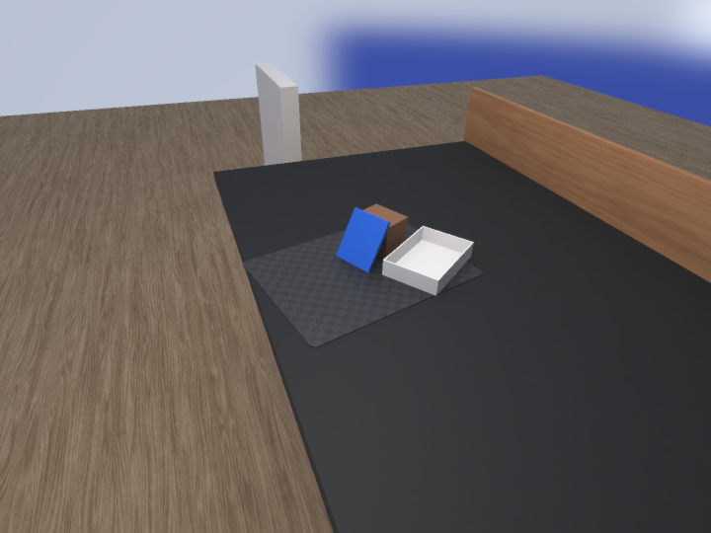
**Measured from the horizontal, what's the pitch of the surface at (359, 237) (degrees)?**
59°

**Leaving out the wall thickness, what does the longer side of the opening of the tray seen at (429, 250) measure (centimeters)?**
18.1 centimetres

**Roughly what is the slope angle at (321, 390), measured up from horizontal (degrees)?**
0°

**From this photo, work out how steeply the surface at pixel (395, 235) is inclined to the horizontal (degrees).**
90°

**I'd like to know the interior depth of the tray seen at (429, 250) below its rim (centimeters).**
3.6 centimetres

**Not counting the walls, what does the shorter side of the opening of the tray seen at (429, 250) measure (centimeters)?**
12.6 centimetres

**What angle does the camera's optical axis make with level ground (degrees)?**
34°

